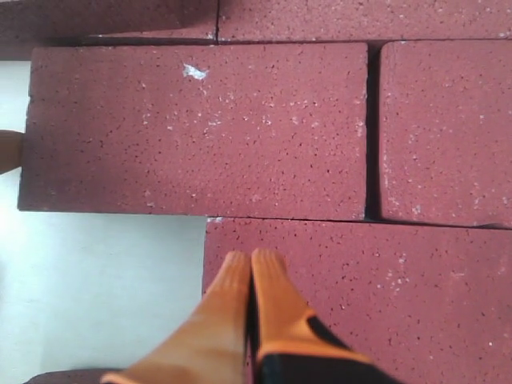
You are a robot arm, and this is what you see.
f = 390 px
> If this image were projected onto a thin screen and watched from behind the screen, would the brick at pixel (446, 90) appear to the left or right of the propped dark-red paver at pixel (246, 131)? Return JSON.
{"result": "left"}
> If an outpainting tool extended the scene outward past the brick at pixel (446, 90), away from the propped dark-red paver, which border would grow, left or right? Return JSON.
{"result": "right"}
